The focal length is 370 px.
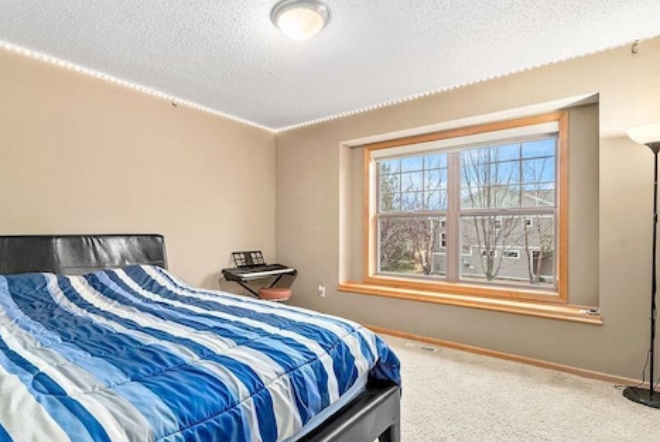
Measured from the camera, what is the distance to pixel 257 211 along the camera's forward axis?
14.9ft

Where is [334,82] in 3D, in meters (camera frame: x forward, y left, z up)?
(3.31, -0.02, 1.21)

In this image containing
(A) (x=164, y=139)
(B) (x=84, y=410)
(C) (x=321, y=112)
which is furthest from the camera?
(C) (x=321, y=112)

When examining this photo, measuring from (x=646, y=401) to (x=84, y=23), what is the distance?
425cm

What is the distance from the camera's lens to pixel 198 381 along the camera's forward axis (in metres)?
1.11

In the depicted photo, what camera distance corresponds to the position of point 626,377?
2799mm

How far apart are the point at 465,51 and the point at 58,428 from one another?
3.11 metres

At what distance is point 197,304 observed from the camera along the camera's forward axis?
7.24 ft

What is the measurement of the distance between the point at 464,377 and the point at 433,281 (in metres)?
1.29

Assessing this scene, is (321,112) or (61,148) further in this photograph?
(321,112)

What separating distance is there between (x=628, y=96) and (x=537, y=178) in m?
0.89

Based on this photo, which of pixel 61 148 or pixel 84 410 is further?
pixel 61 148

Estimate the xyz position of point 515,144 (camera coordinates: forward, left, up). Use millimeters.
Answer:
(3666, -1708, 710)

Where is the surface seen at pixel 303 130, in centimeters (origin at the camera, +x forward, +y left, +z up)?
(457, 35, 111)

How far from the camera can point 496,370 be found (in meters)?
2.98

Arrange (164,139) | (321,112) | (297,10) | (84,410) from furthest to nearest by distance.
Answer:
(321,112) > (164,139) > (297,10) > (84,410)

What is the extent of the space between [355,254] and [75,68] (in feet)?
10.7

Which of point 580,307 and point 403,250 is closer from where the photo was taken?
point 580,307

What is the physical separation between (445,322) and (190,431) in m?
3.00

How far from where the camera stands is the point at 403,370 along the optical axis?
9.68 feet

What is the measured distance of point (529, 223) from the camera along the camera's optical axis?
3.58 m

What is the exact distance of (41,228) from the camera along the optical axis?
2.62 m

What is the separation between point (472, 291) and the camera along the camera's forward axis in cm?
368
